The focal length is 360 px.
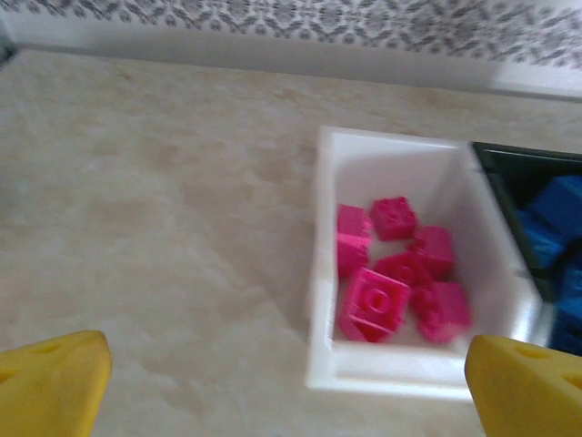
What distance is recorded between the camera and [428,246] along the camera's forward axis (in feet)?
0.881

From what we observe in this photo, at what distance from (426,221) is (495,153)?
7.9 centimetres

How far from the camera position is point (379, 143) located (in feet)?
0.916

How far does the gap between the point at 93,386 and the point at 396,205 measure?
0.882ft

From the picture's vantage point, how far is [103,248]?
0.285 metres

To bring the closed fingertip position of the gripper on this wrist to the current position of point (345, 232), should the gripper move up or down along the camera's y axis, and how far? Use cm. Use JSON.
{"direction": "up", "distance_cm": 2.7}

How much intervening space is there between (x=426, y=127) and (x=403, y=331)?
0.274 m

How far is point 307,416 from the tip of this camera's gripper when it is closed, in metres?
0.152

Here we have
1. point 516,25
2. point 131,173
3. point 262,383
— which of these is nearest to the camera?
point 262,383

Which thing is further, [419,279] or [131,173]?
[131,173]

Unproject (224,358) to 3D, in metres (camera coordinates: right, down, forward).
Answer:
(-0.040, 0.091, 0.237)

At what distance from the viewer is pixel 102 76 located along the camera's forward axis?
0.449m

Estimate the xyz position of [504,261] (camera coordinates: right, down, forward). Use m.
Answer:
(0.131, 0.024, 0.211)

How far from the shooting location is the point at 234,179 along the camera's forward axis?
0.347 m

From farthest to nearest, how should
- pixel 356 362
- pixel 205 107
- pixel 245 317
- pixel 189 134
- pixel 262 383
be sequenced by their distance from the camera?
pixel 205 107
pixel 189 134
pixel 245 317
pixel 262 383
pixel 356 362

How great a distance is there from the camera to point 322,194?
23.4 cm

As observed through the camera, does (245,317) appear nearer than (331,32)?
Yes

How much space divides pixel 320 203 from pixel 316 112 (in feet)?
0.781

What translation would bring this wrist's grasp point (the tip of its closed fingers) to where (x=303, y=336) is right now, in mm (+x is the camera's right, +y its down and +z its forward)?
(12, 46, 157)

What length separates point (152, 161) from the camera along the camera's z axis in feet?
1.162

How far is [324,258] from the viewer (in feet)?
0.658

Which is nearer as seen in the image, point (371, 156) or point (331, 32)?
point (371, 156)

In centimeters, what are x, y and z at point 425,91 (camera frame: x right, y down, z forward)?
(19.2, -17.8, 48.8)

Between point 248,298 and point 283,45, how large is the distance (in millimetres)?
371

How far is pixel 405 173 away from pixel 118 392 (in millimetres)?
262

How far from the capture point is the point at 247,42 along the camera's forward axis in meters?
0.487

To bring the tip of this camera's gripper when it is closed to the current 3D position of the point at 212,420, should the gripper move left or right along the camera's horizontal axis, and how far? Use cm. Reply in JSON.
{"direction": "left", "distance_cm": 4.4}
